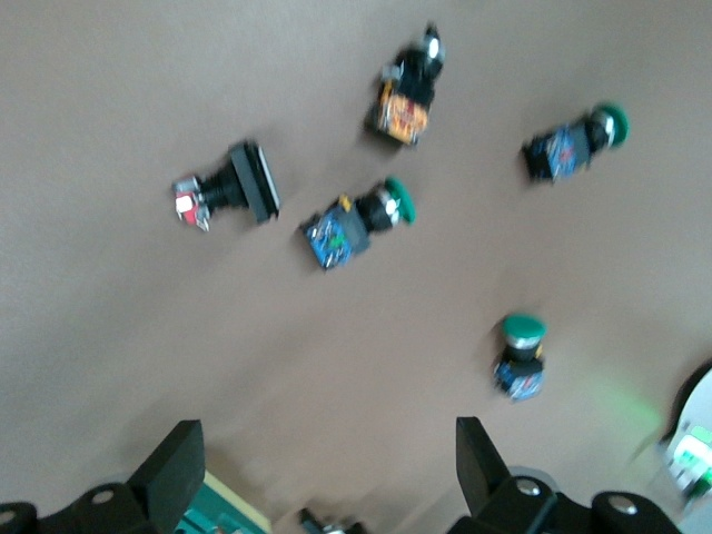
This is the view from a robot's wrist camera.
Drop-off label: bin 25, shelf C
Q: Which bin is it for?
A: Bin 25
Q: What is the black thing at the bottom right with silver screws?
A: It is part of the gripper, one of its fingers.
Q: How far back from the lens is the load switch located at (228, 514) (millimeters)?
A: approx. 336 mm
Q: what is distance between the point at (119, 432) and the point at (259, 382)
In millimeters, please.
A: approx. 106 mm
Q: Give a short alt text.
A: Small electrical-looking components scattered on a plain surface, seen from a gripper's camera.
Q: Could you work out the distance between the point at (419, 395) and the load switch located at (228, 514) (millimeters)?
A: approx. 188 mm
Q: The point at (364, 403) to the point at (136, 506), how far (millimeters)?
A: approx. 295 mm
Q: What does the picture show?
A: Several small switch-like parts, some with green caps, lie scattered on a plain greyish-beige surface, with black gripper fingers at the bottom edge.
